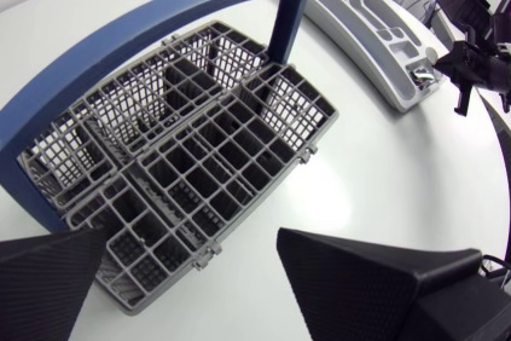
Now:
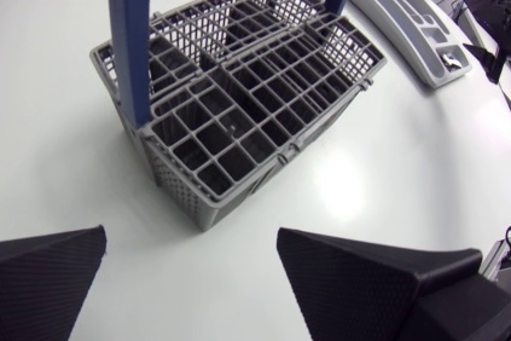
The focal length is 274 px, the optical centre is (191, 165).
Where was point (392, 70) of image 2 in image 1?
[356, 99]
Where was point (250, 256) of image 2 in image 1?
[199, 320]
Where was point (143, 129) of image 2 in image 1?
hidden
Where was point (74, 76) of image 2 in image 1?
hidden
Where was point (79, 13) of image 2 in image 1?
[28, 64]
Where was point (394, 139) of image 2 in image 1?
[356, 179]
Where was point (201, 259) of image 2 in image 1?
[151, 324]
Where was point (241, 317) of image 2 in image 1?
out of view
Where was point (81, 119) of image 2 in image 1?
hidden
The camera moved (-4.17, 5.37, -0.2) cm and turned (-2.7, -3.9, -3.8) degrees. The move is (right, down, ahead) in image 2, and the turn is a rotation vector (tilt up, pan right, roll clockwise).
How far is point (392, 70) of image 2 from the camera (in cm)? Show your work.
Same point in image 1: (356, 99)
Lens distortion: too large to triangulate
Estimated depth ≈ 34.6 cm
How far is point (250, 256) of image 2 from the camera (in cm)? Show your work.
Same point in image 1: (199, 320)
Lens distortion: too large to triangulate
Estimated depth ≈ 24.5 cm
